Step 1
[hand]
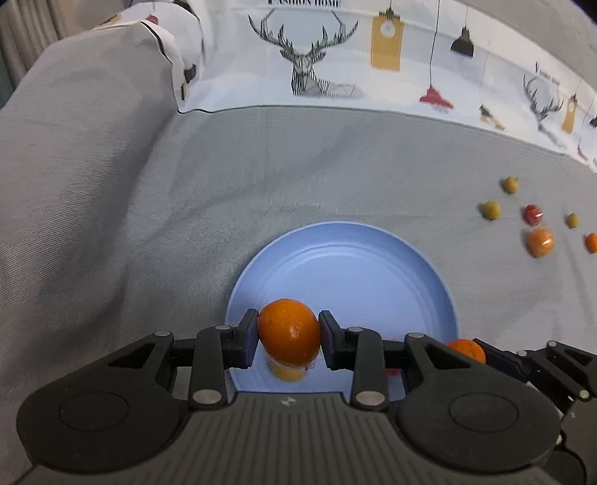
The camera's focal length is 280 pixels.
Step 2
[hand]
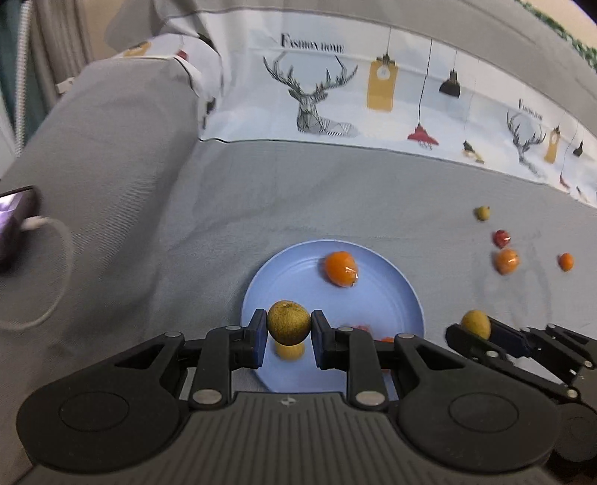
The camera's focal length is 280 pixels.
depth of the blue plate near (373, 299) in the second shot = 31.1 cm
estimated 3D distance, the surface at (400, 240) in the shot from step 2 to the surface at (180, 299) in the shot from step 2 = 29.8 cm
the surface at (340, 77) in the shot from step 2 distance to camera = 48.8 cm
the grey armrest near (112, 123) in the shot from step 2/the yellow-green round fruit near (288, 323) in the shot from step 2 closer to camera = The yellow-green round fruit
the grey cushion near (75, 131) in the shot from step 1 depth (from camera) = 15.7 cm
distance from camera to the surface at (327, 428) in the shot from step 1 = 5.0 cm
